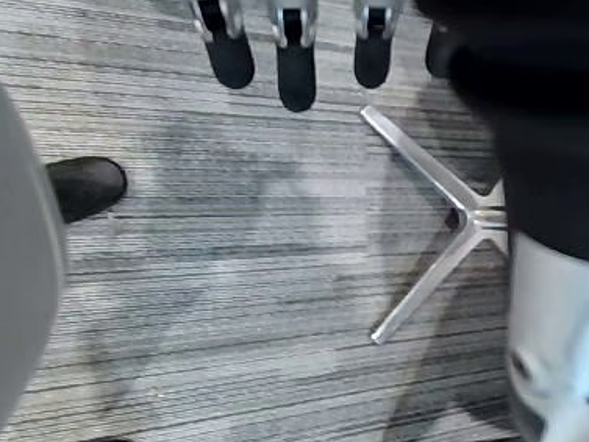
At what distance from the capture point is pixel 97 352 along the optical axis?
0.562 metres

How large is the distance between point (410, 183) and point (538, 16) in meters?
0.624

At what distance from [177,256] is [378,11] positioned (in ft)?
1.567

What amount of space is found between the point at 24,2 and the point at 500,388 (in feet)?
2.622

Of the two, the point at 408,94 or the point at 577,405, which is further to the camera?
the point at 408,94

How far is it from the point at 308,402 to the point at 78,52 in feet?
1.633

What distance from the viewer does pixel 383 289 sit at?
2.133 ft

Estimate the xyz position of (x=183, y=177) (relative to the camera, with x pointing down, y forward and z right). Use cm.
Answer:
(-5.3, 57.7, -12.9)

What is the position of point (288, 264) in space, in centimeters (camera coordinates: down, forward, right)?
(5.5, 61.4, -0.6)

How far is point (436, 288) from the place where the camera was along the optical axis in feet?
2.209

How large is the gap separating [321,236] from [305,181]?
75 millimetres

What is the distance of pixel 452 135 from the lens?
678mm

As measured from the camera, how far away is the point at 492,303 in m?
0.704

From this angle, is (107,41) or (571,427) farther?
(107,41)

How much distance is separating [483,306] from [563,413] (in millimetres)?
667

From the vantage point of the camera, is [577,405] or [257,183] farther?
[257,183]

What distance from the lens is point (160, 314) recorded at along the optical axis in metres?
0.578

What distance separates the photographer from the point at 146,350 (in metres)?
0.576

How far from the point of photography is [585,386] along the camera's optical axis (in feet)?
0.251

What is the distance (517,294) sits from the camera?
7.8 cm

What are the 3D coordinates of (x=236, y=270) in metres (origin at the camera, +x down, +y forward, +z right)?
(0.060, 0.599, -0.068)
